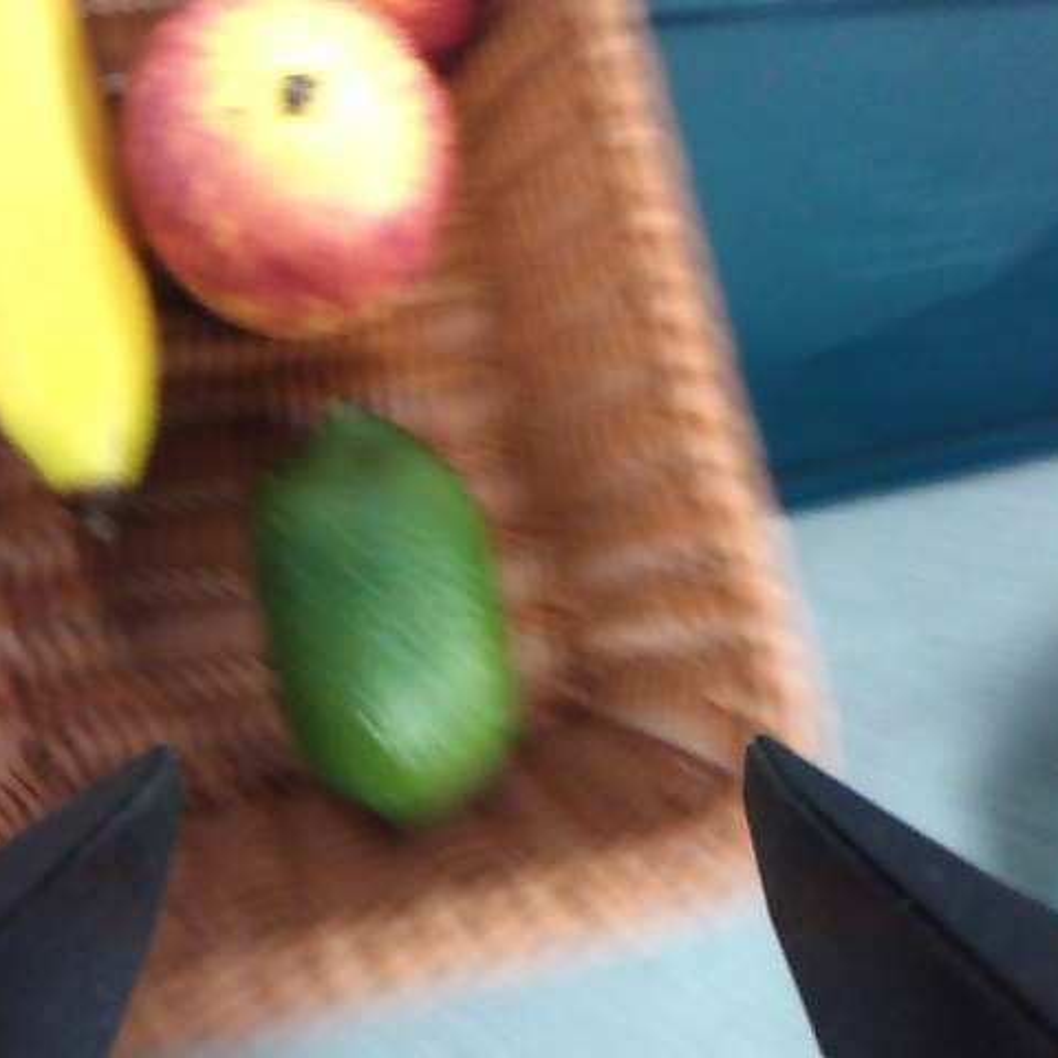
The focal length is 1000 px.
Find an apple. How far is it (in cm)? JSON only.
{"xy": [289, 157], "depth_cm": 19.8}
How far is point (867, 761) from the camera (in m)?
0.276
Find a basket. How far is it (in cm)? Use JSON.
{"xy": [627, 554], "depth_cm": 23.9}
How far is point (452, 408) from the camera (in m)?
0.266
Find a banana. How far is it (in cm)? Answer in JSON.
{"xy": [27, 232], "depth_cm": 20.6}
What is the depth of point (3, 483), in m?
0.235
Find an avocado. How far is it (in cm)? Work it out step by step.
Position in the image: (386, 616)
Edges: (352, 408), (415, 820)
Span in pixels = √((415 - 352)² + (820 - 408)²) = 417 px
Actual span ≈ 8.9 cm
Depth = focal length × actual span / span in pixels = 1000 × 8.9 / 417 = 21.3 cm
